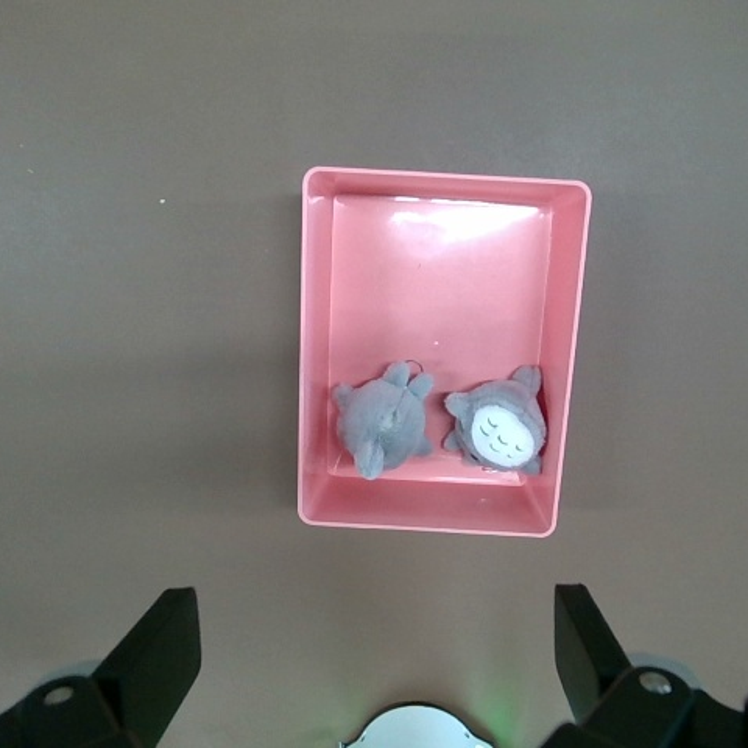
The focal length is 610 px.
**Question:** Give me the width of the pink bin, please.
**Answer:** About 24.4 cm.

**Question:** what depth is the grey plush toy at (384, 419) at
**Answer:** About 57.1 cm.

